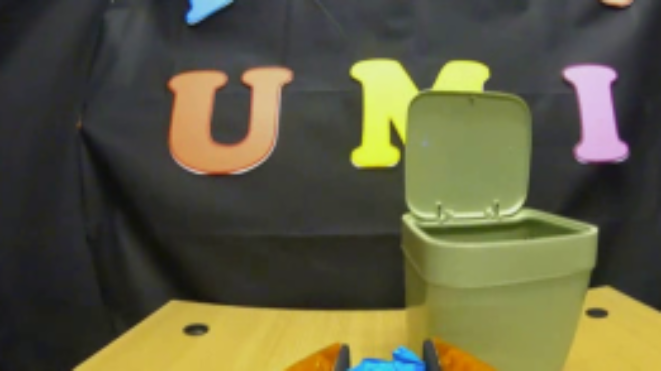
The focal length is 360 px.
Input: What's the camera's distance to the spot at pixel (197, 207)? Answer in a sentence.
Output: From the lens, the spot at pixel (197, 207) is about 776 mm away.
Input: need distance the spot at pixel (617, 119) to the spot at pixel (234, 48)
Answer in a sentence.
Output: As the crow flies, the spot at pixel (617, 119) to the spot at pixel (234, 48) is 961 mm.
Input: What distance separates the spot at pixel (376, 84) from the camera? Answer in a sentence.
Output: The z-distance from the camera to the spot at pixel (376, 84) is 770 mm.
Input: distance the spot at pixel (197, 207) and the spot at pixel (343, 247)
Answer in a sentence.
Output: Measured point to point, the spot at pixel (197, 207) and the spot at pixel (343, 247) are 348 mm apart.
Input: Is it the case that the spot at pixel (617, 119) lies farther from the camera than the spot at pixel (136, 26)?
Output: No.
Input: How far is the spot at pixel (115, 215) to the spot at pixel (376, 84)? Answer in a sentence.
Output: The distance of the spot at pixel (115, 215) from the spot at pixel (376, 84) is about 721 mm.
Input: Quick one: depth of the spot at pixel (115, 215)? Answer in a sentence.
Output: Looking through the camera, the spot at pixel (115, 215) is about 767 mm away.
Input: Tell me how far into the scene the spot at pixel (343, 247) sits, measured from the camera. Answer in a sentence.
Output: The camera is separated from the spot at pixel (343, 247) by 771 mm.
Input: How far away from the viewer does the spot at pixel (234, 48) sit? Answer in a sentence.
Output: The depth at the spot at pixel (234, 48) is 782 mm.
